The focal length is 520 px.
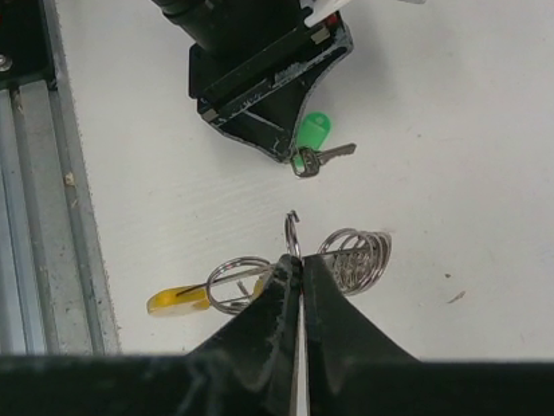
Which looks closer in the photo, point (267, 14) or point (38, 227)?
point (267, 14)

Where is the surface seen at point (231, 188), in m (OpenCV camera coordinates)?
(-0.034, -0.015, 0.393)

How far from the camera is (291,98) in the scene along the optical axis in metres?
0.33

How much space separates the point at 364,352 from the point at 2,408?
0.185 feet

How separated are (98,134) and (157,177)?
0.06m

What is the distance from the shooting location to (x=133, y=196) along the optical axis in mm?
393

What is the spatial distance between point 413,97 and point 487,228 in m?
0.12

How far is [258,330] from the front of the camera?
0.09m

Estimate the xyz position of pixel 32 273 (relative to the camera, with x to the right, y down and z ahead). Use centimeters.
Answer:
(-17.3, 4.6, 38.0)

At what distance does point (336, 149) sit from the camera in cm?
39.9

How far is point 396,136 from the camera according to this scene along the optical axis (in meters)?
0.40

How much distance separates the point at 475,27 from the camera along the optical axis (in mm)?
431

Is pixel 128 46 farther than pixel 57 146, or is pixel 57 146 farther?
pixel 128 46

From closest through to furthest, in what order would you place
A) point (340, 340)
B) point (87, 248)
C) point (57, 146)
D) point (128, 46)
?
1. point (340, 340)
2. point (87, 248)
3. point (57, 146)
4. point (128, 46)

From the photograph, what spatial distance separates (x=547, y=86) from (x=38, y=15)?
0.42m

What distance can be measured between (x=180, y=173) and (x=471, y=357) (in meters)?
0.25

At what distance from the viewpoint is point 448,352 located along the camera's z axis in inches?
13.77

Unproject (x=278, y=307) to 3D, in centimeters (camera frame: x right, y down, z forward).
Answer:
(0.0, 1.9, 10.2)

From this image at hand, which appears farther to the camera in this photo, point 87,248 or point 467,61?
point 467,61

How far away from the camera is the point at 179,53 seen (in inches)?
17.02

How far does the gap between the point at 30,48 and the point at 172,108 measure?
12.7 cm

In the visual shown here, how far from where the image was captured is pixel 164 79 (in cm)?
42.4

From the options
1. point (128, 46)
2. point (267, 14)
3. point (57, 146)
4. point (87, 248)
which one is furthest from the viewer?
point (128, 46)
